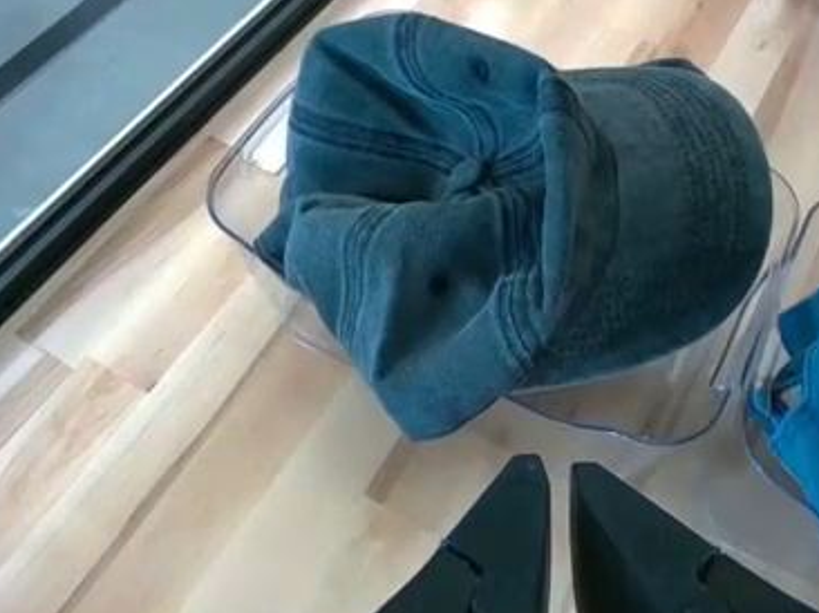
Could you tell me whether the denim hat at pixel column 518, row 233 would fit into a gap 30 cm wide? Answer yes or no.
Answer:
Yes
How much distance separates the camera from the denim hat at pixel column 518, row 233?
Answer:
272 mm
